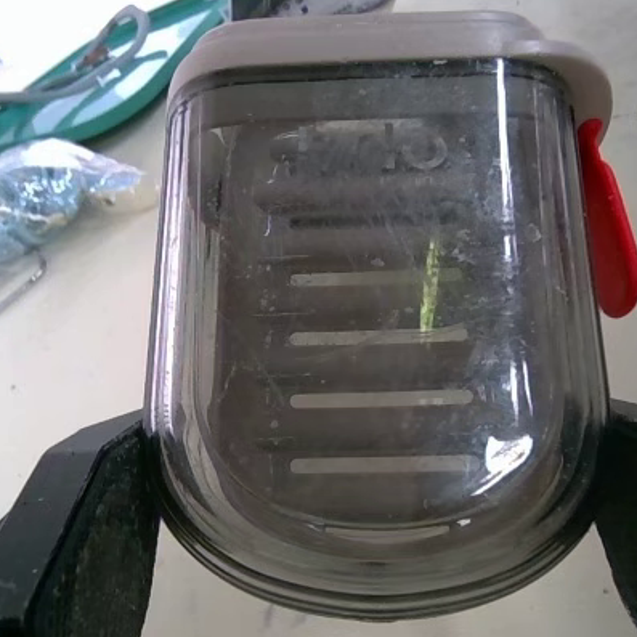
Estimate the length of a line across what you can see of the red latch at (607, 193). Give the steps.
Real size ≈ 3.3 cm
Opposite edges: (597, 120), (624, 315)
Apparent size = √((624 − 597)² + (315 − 120)²) = 197 px
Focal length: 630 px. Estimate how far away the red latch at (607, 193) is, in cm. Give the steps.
Distance from the camera = focal length × real size / apparent size = 630 × 3.3 / 197 = 10.6 cm
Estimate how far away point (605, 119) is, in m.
0.10
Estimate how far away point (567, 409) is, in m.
0.09
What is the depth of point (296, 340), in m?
0.09
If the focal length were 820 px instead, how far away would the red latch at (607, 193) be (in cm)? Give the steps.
Distance from the camera = focal length × real size / apparent size = 820 × 3.3 / 197 = 13.7 cm
